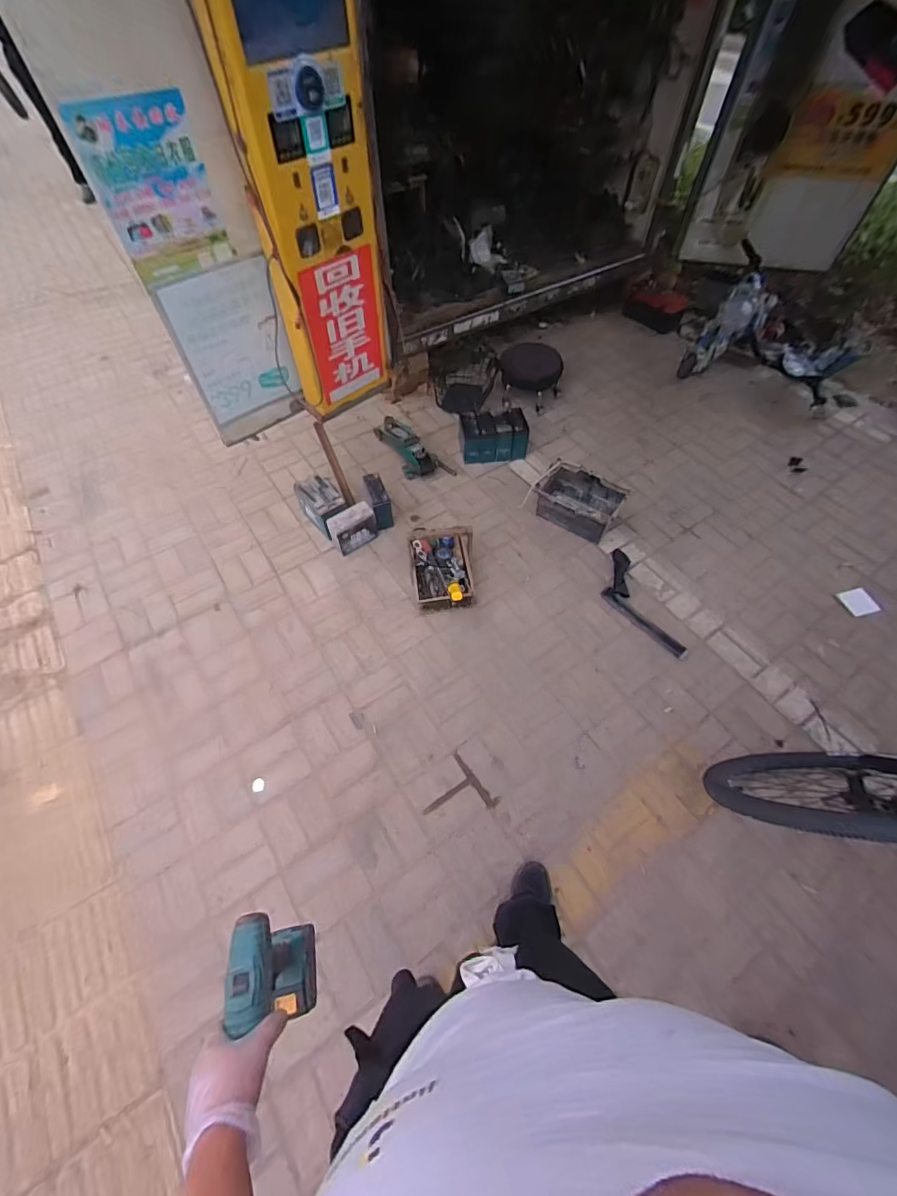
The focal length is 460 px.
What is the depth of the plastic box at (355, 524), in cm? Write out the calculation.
Edges: (331, 540), (374, 516)
True size ~ 20.0 cm
Size in the image = sqrt((374 - 331)**2 + (540 - 516)**2) = 49 px
Depth = focal length * true size / size in the image = 460 * 20.0 / 49 = 187.8 cm
